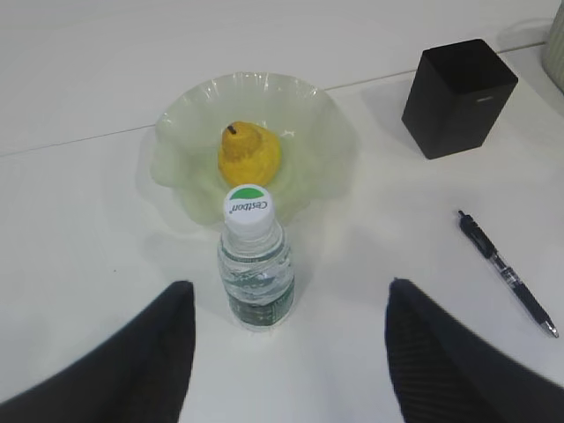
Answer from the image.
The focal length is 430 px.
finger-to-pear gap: 329 millimetres
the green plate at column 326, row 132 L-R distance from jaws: Right 45 millimetres
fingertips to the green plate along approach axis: 382 millimetres
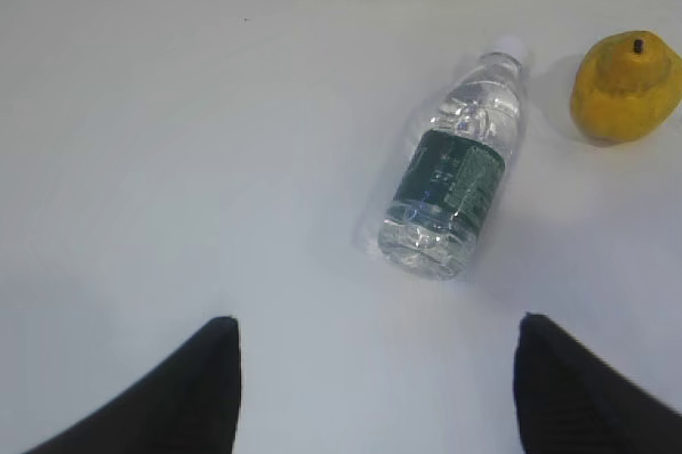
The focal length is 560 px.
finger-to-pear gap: 300 millimetres
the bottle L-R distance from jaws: Right 49 millimetres
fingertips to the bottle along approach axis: 229 millimetres
